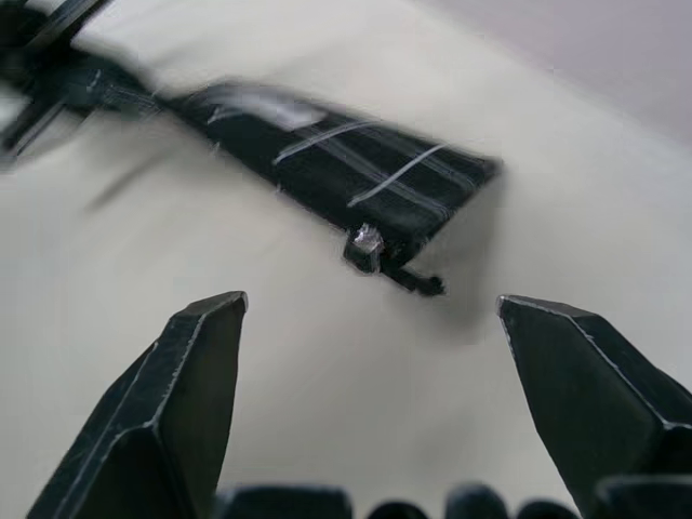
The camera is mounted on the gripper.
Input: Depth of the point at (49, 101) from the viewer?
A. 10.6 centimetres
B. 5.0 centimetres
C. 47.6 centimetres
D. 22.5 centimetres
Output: D. 22.5 centimetres
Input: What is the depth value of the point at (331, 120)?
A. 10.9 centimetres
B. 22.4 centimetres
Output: B. 22.4 centimetres
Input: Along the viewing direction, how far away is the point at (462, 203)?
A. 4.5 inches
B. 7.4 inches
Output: B. 7.4 inches
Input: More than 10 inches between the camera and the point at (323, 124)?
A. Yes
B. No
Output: B. No
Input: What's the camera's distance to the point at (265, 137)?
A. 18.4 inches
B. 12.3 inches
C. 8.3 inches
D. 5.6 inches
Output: C. 8.3 inches
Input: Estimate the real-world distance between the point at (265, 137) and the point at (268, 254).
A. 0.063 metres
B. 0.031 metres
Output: A. 0.063 metres
